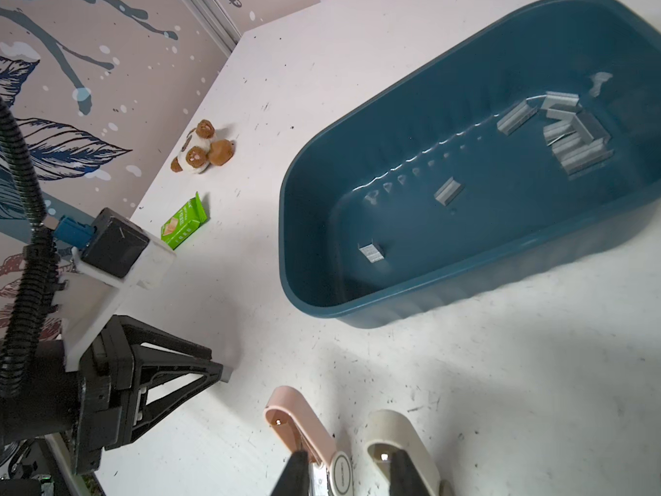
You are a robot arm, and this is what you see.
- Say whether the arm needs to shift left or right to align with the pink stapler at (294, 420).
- I'm going with left.
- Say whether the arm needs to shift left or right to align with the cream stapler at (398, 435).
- I'm going with right.
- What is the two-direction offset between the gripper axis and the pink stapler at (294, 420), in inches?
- The gripper should go 1.1 in left and 2.6 in down.
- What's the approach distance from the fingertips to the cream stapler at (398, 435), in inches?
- Roughly 1.6 in ahead of the tips.
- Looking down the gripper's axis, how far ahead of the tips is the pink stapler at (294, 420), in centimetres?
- It's 7.2 cm.
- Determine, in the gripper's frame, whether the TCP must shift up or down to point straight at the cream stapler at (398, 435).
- It's down.
